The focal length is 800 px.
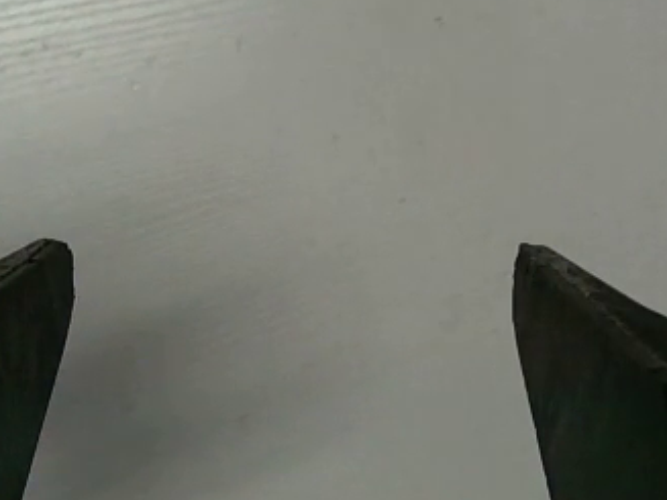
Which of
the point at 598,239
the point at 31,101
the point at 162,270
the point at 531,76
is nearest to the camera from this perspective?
the point at 31,101

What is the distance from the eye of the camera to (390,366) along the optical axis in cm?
35.9

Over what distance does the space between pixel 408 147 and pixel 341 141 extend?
0.104ft

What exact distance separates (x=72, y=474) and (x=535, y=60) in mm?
263

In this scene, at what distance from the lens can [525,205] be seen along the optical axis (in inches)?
14.74

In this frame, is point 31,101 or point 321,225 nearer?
point 31,101

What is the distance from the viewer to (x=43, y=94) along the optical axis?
0.927 feet

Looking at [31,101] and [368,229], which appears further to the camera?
[368,229]

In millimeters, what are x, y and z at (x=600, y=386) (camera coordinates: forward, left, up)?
(104, -34, -17)

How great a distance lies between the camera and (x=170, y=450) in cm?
32.4

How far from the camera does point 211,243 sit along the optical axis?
317 mm

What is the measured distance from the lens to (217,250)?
0.318 meters

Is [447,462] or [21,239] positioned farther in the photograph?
[447,462]

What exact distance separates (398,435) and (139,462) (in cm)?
11.4

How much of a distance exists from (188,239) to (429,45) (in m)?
0.132

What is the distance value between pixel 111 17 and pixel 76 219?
76mm

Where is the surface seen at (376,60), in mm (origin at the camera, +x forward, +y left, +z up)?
(332, -18, 80)

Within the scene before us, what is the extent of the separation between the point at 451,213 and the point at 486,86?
0.059 meters

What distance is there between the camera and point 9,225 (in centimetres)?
28.5

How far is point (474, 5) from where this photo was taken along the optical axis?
0.347 m

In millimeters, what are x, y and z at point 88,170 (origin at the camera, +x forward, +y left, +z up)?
(293, 91, 30)

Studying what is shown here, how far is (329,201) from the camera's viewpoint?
334 millimetres

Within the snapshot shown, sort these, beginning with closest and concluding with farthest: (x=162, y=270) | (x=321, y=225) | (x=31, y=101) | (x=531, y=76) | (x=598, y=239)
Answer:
(x=31, y=101) < (x=162, y=270) < (x=321, y=225) < (x=531, y=76) < (x=598, y=239)
